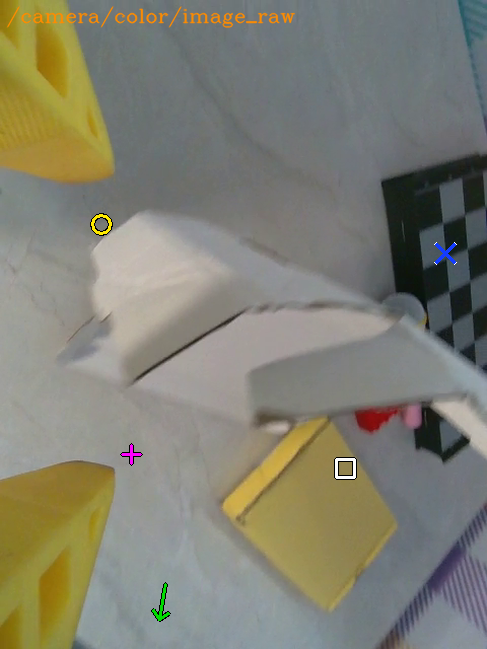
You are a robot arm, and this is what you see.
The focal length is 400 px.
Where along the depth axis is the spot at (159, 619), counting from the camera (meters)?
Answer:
Close to 0.379 metres.
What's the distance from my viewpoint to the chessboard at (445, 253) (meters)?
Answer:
Somewhere near 0.444 metres.
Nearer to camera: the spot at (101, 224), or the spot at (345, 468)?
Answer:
Pretty sure it's the spot at (101, 224).
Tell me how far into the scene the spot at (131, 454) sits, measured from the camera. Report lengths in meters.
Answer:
Close to 0.341 metres.
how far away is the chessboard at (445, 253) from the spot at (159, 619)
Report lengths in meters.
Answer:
Just about 0.480 metres.
